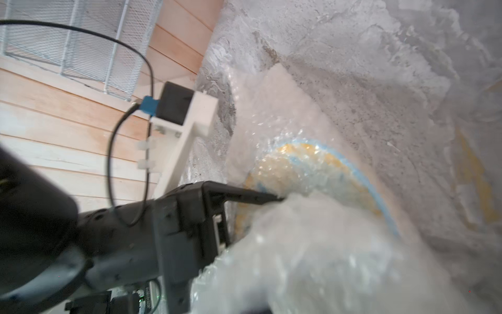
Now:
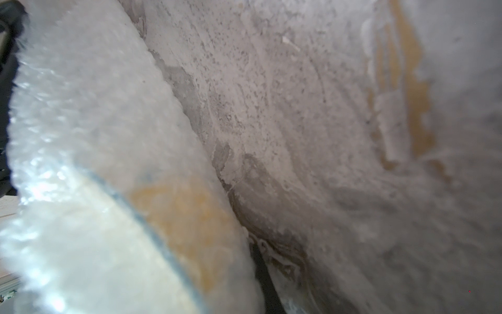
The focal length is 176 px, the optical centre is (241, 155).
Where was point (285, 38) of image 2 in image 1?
[389, 143]
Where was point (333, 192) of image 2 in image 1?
[428, 238]
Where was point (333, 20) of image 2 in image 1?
[424, 142]
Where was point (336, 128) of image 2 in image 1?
[428, 198]
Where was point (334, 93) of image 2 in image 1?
[426, 178]
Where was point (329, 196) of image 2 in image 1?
[424, 240]
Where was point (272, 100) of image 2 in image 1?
[376, 174]
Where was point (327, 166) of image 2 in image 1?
[422, 220]
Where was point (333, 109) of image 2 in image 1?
[425, 187]
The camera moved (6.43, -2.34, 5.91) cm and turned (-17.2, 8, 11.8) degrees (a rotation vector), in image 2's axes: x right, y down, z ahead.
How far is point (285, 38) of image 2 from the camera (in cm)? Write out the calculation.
In image 1: (389, 143)
Lens distortion: small, but non-square pixels can throw off triangulation
Estimated depth ≈ 7.0 cm
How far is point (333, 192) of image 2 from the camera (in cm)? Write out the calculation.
In image 1: (428, 238)
Lens distortion: small
Corrected for the turn = (428, 238) rotated by (17.2, -8, -11.8) degrees = (380, 144)
Disparity in y = 144 - 192 = -48 px
Pixels from centre = 144 - 155 = -11 px
Depth = (focal length · move down - pixels from centre · move ahead) / disparity = (176 · (-2.34) - (-11) · 5.91) / (-48) = (-411.84 - (-65.01)) / (-48) = -346.83 / (-48) = 7.2 cm
